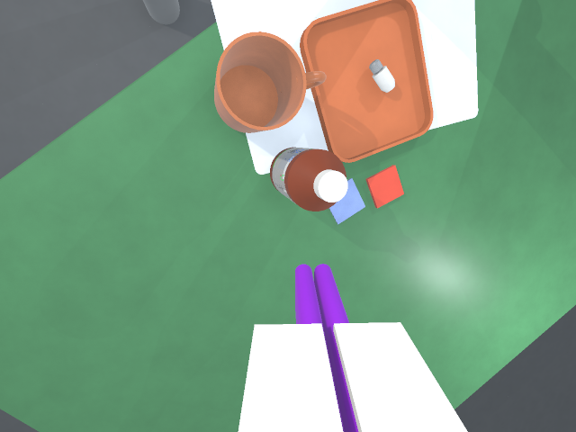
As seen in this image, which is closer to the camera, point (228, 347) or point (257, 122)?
point (257, 122)

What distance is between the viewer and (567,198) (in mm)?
552

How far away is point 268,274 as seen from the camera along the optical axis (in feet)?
1.429

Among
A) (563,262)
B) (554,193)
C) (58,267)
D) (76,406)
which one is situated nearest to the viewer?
(58,267)

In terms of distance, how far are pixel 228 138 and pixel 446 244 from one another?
398 millimetres

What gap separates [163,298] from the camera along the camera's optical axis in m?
0.405

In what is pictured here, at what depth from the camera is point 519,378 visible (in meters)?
1.701

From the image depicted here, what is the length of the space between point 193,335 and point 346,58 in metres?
0.434

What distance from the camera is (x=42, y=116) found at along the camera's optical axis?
85.0 cm

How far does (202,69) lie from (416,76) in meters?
0.290

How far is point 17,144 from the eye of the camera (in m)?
0.851

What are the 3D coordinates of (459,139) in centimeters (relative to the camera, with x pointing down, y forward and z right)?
(-11.8, 46.3, 26.7)

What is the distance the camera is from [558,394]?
183.8 cm

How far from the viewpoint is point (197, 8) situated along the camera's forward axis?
2.895 ft

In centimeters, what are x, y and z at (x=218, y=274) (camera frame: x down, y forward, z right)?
(8.1, 41.6, -9.8)

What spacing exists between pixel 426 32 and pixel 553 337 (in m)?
2.065

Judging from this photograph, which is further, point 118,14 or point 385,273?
point 118,14
